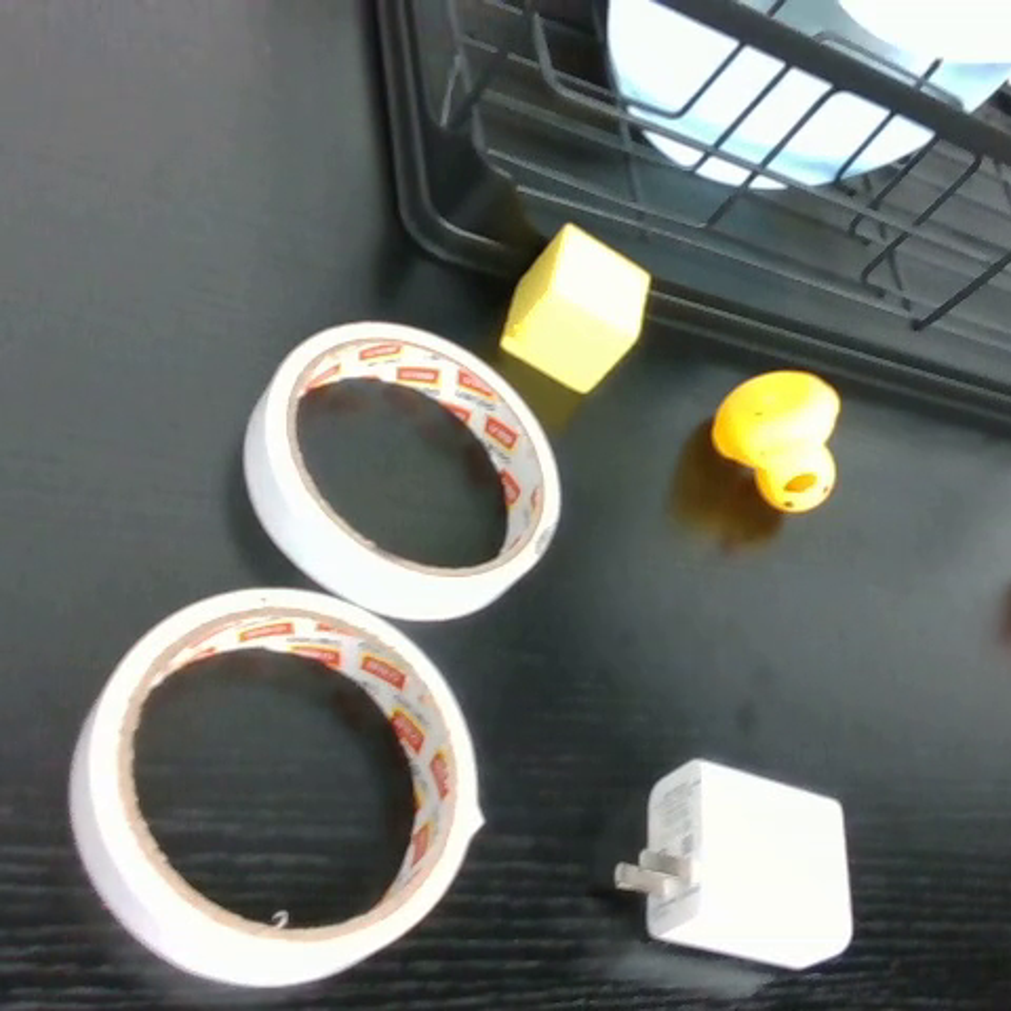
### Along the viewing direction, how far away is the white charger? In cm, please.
about 36.2 cm

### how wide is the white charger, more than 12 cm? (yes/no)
no

